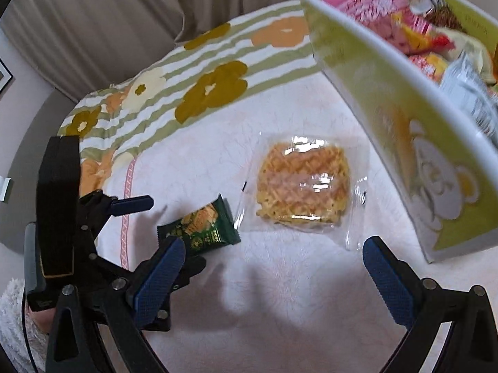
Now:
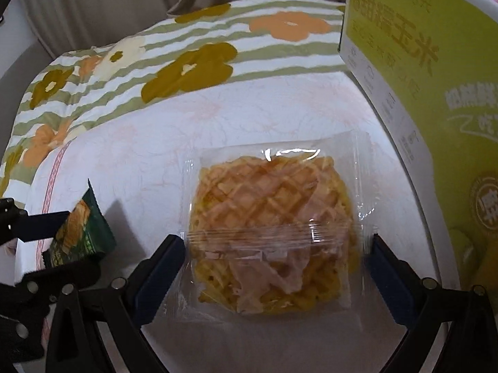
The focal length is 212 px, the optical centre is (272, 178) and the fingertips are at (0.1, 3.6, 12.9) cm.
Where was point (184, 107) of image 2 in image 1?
[221, 118]
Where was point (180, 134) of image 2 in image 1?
[224, 134]
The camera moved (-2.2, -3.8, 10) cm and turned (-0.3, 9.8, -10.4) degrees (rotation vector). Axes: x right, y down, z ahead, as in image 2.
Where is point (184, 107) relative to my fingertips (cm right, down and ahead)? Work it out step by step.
In image 1: (221, 118)
Lens distortion: too large to triangulate
Depth by eye: about 17.4 cm
Right of the camera: about -8.1 cm
Down from the camera: about -6.5 cm
From the fingertips = (right, down, depth) - fingertips = (-8.1, -6.5, 17.4) - (0.1, 3.6, 12.9) = (-8.2, -10.1, 4.5) cm
If I closed now, would that point be between the fingertips? no
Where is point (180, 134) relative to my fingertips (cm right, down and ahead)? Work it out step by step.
In image 1: (224, 134)
Lens distortion: too large to triangulate
Depth by eye: about 15.8 cm
Right of the camera: about -7.5 cm
Down from the camera: about -3.6 cm
From the fingertips = (right, down, depth) - fingertips = (-7.5, -3.6, 15.8) - (0.1, 3.6, 12.9) = (-7.6, -7.2, 2.9) cm
If I closed now, would that point be between the fingertips? no
